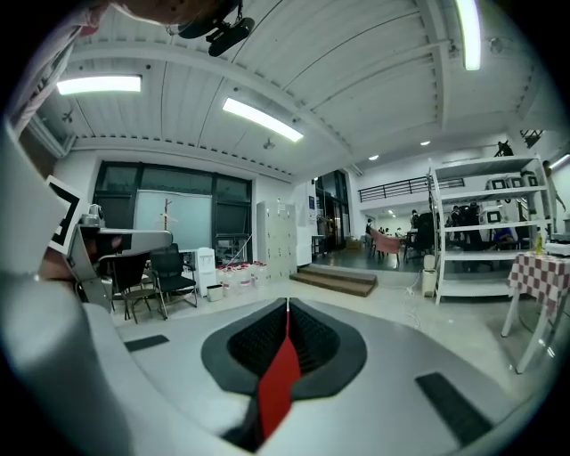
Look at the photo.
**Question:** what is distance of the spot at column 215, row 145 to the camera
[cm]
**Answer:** 234.7 cm

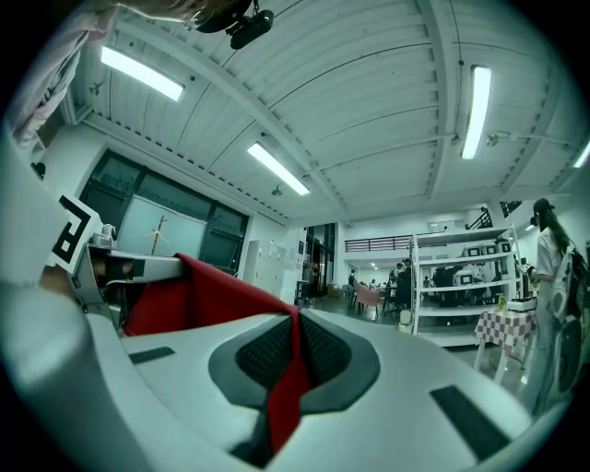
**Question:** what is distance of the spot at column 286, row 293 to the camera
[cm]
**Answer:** 362.4 cm

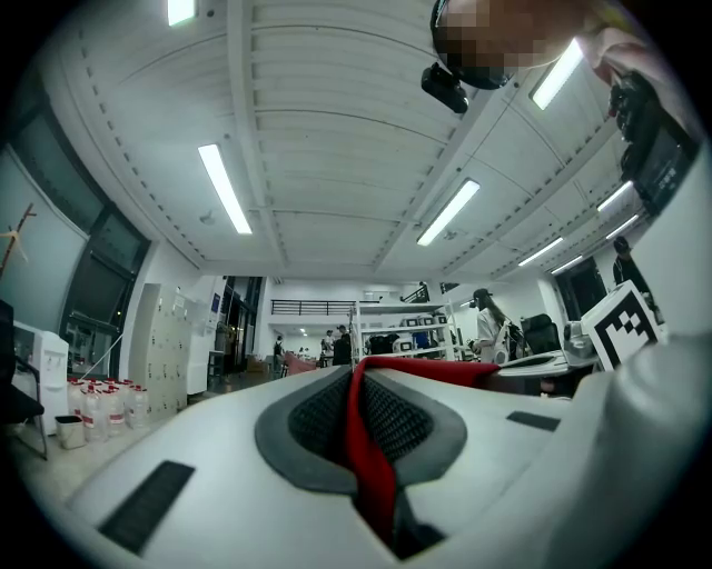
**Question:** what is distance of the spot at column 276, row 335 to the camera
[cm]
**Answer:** 554.5 cm

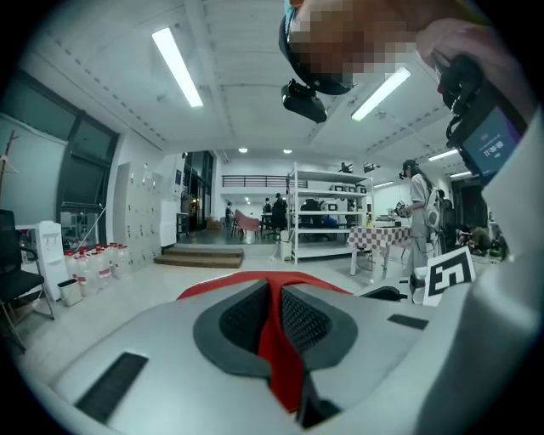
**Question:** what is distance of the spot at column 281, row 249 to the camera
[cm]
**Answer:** 272.0 cm

